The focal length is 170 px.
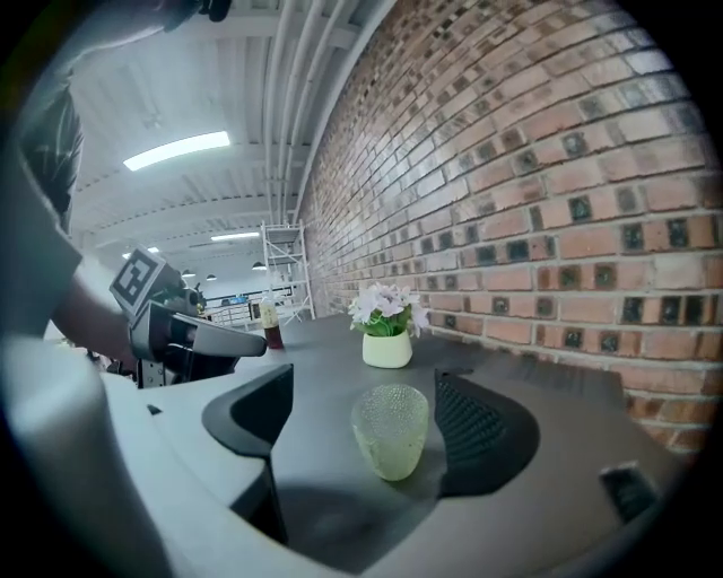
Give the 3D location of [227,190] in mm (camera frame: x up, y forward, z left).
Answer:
(1821, 2538, 2589)

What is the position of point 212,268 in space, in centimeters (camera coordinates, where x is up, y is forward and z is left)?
(43.7, 371.8, 399.7)

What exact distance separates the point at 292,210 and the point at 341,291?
3004 millimetres

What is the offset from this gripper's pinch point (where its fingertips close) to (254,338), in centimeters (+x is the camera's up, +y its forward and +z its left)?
(-0.7, 6.0, 11.1)

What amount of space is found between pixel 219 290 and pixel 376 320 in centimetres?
519.5

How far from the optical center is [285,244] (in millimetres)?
3424

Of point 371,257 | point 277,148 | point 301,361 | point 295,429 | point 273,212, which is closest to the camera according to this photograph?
point 295,429

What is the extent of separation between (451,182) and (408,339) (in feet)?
1.437

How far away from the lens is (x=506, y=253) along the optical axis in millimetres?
310

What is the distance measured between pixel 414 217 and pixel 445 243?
0.159 meters

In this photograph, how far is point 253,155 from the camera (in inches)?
68.15

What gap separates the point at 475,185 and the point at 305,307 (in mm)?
2615

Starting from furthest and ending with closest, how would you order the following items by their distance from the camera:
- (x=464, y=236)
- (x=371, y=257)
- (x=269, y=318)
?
(x=371, y=257), (x=269, y=318), (x=464, y=236)

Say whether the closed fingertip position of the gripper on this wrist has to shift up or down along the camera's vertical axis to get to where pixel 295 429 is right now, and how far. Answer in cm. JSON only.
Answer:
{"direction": "down", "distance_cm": 18.1}

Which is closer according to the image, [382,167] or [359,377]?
[359,377]

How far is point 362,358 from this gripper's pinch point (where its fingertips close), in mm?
381

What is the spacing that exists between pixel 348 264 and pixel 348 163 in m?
0.648

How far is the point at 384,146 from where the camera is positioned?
60.5cm

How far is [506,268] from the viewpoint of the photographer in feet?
1.033

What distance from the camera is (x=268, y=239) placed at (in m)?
2.673

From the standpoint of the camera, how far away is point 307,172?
1935 mm

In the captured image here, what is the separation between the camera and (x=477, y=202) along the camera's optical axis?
13.70 inches

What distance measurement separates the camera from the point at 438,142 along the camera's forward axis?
0.392m

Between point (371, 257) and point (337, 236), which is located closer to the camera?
point (371, 257)

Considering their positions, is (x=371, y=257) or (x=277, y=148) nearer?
(x=371, y=257)

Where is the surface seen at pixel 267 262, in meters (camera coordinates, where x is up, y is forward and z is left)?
(0.328, 2.348, 1.413)

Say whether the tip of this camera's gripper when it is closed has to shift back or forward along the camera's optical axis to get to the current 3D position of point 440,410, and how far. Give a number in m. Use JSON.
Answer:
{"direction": "back", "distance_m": 0.040}
